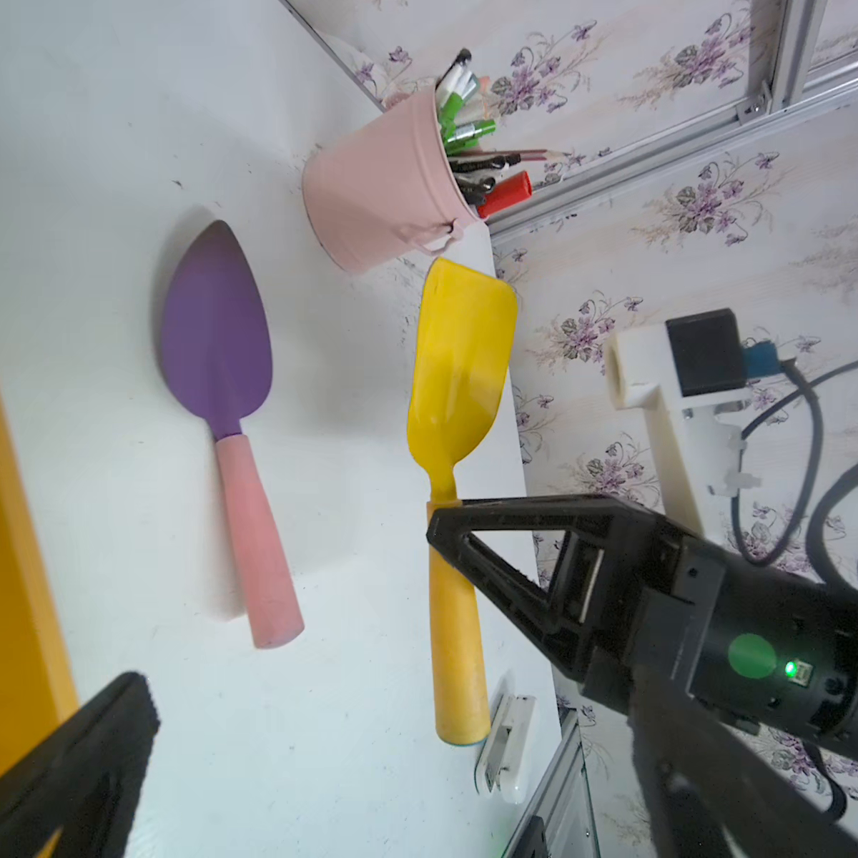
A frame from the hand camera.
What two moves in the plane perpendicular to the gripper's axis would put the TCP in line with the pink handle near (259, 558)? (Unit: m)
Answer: Left 0.073 metres, then down 0.080 metres
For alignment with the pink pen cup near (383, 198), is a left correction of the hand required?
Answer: Yes
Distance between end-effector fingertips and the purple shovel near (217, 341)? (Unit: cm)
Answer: 22.3 centimetres
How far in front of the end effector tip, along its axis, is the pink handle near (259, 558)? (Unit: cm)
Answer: 12.7 centimetres
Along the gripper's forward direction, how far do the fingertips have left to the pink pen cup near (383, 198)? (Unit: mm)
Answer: 309 millimetres
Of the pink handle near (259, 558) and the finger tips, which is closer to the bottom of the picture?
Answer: The finger tips
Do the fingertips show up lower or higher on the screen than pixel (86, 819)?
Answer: Higher
